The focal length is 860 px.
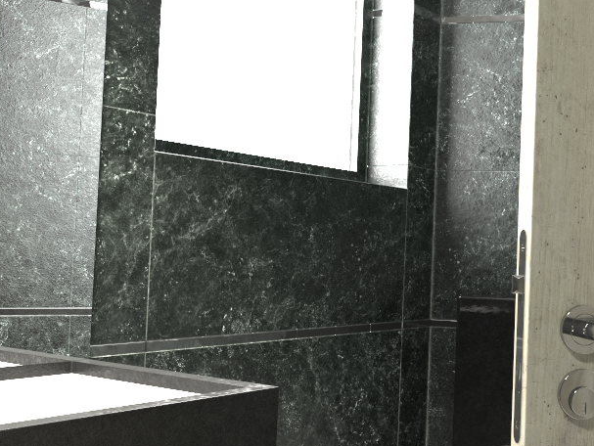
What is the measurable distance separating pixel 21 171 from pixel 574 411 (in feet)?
4.34

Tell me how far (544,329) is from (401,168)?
202 cm

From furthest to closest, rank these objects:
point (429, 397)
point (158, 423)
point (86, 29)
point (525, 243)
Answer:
point (429, 397) → point (86, 29) → point (158, 423) → point (525, 243)

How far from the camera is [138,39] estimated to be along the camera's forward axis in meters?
2.19

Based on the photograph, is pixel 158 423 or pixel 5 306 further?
pixel 5 306

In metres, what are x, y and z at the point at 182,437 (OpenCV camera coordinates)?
(-0.18, 0.36, 1.49)

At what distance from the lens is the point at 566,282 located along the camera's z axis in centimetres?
103

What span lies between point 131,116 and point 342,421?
1.18m

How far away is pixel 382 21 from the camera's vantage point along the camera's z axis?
3.12 metres

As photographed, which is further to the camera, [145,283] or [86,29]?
[145,283]

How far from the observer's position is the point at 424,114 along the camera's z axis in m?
3.07

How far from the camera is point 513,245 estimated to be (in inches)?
118

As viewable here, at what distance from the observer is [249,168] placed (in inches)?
96.6

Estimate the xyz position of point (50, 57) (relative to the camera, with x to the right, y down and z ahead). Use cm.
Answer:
(-51, -35, 197)

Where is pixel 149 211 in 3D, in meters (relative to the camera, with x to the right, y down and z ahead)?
(-0.35, -0.03, 2.22)

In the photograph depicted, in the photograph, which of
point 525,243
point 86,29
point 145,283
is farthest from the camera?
point 145,283

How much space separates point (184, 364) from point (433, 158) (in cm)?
128

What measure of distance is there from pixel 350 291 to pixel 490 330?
0.48 m

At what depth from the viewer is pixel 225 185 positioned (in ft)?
7.84

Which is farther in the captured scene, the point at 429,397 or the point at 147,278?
the point at 429,397

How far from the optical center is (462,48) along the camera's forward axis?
311 cm

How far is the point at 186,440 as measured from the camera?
1499mm

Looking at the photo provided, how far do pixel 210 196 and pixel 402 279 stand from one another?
2.95 ft
